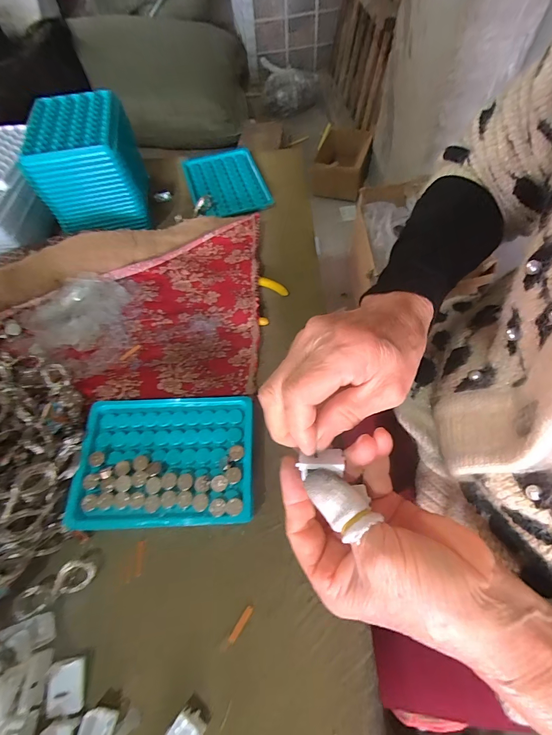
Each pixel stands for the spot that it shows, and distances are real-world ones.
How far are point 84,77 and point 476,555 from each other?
2525 mm

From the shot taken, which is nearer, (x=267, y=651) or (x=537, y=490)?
(x=537, y=490)

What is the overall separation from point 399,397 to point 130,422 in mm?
208

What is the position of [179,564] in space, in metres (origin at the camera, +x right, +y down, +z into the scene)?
(-0.070, 0.142, 0.247)

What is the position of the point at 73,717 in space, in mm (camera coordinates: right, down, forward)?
(-121, 209, 205)

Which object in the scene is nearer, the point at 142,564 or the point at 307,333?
the point at 307,333

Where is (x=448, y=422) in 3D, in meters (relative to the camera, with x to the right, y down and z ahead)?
(0.110, 0.035, 0.220)

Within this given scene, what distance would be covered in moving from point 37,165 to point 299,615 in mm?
452

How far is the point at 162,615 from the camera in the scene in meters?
0.23

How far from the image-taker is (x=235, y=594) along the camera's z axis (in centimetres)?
23.6

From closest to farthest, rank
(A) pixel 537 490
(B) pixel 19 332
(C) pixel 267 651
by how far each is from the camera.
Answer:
1. (A) pixel 537 490
2. (C) pixel 267 651
3. (B) pixel 19 332

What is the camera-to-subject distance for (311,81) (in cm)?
213.5

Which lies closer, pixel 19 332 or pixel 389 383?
pixel 389 383

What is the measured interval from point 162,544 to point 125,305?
0.23 m

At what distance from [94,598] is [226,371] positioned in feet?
0.63

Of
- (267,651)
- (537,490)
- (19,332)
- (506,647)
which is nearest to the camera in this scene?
(506,647)

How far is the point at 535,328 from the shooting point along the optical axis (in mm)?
186

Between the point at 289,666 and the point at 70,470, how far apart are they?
203mm

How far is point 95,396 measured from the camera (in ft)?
0.99

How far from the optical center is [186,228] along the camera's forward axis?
0.40 metres

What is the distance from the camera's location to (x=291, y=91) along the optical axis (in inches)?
81.15

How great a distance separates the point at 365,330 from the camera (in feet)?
0.61

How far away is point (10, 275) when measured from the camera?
0.34m
